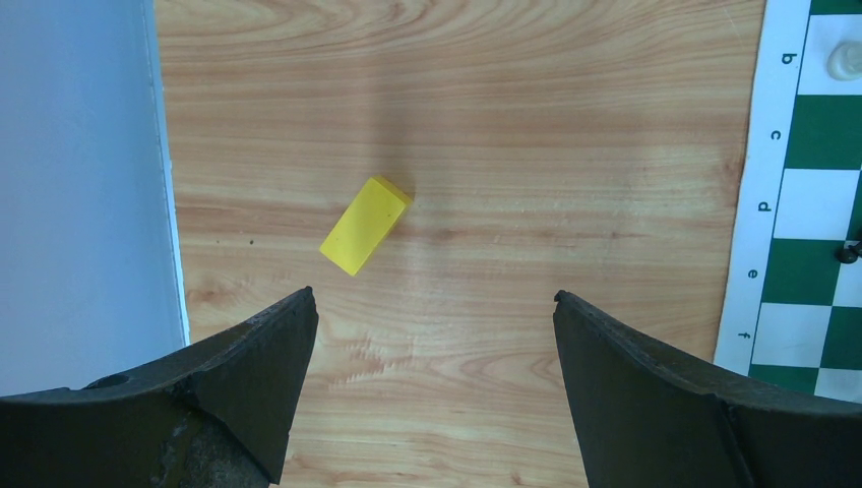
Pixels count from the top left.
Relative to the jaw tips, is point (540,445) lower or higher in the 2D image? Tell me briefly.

In the 2D image, point (540,445) appears lower than the jaw tips.

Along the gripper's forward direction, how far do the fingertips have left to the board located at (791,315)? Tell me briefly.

About 4.4 centimetres, forward only.

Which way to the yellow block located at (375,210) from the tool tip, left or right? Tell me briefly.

For the yellow block located at (375,210), it's left.

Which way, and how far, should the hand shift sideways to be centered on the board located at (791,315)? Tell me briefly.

Best guess: 19.8 centimetres right.

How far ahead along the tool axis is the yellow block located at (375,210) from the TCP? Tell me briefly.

That'd be 7.8 centimetres.

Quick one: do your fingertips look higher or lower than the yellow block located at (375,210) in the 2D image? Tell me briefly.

The fingertips are lower in the 2D image.

